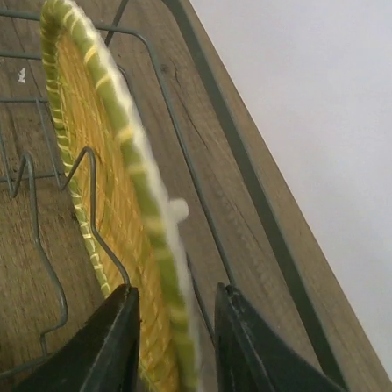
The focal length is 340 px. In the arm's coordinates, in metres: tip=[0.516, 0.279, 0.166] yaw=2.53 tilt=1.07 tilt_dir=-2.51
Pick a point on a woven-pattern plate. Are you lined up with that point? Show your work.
Woven-pattern plate: at (99, 146)
Going straight down, the gripper lands at: (53, 345)
Error right in the picture ≈ -0.019 m, after correcting for the viewing angle (in raw pixels, the point is right of the landing spot)
Error up in the picture ≈ 0.069 m
Picture right, in the arm's axes = (cos(yaw), sin(yaw)) = (cos(2.53), sin(2.53)) = (-0.819, 0.574)
Picture up, in the arm's axes = (-sin(yaw), cos(yaw)) = (-0.574, -0.819)
Move = error right × picture right + error up × picture up = -0.019 × (-0.819, 0.574) + 0.069 × (-0.574, -0.819) = (-0.024, -0.067) m
New position = tip + move = (0.516, 0.279) + (-0.024, -0.067) = (0.492, 0.212) m
Length of the move = √((-0.024)² + (-0.067)²) = 0.071 m
Lined up (within 0.02 m)? 0.071 ≥ 0.02, so no
